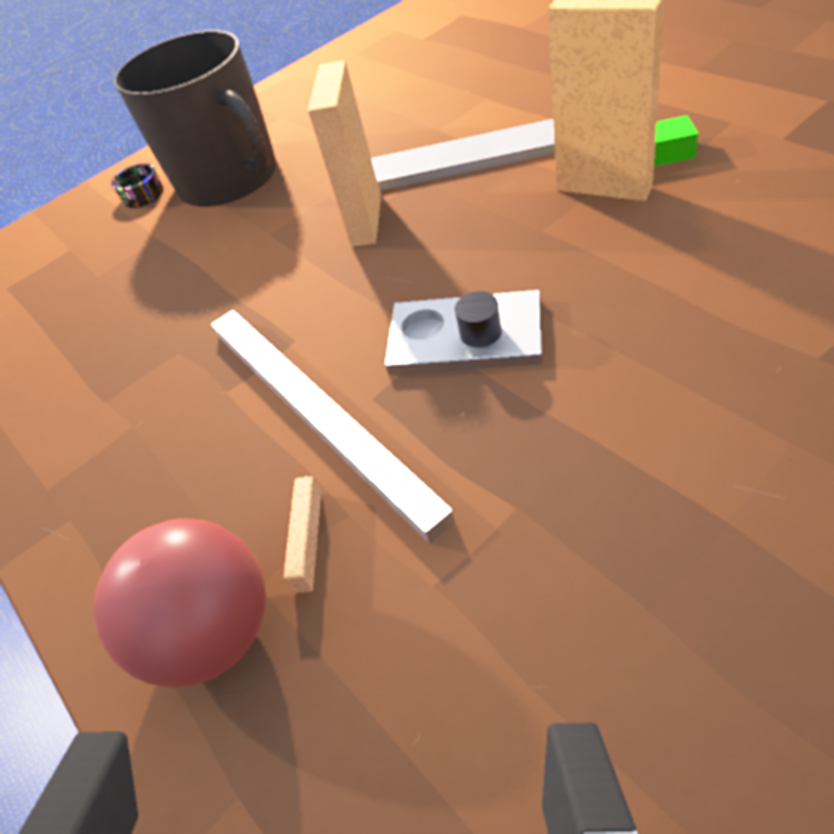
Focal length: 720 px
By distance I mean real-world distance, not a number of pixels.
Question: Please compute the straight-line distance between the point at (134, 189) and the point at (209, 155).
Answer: 8.6 cm

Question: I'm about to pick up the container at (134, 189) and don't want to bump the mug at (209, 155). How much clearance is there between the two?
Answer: 1.0 cm

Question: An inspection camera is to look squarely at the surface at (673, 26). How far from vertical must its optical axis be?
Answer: 0°

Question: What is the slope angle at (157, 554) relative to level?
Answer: 9°

